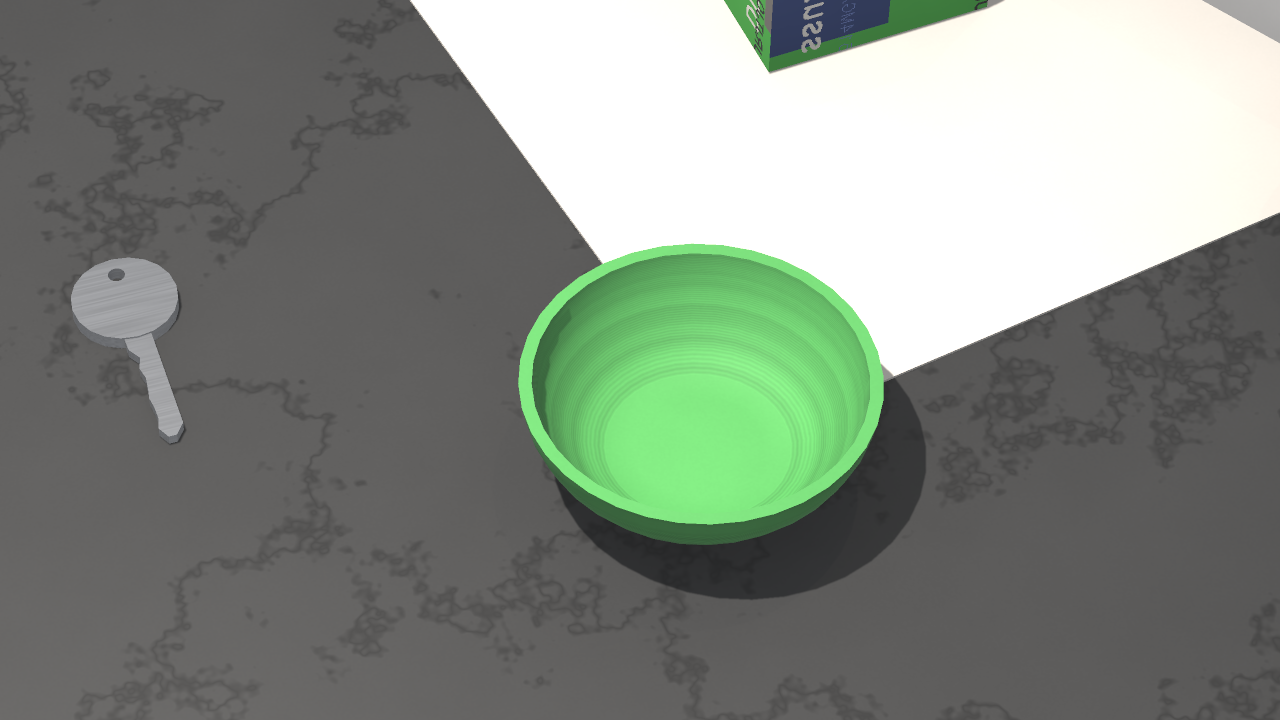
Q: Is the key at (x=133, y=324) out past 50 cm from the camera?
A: Yes
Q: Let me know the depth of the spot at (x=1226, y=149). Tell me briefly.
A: Somewhere near 102.8 cm.
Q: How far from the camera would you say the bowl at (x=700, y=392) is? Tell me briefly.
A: About 97.0 cm from the camera.
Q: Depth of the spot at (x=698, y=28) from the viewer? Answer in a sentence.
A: I'd say 105.1 cm.
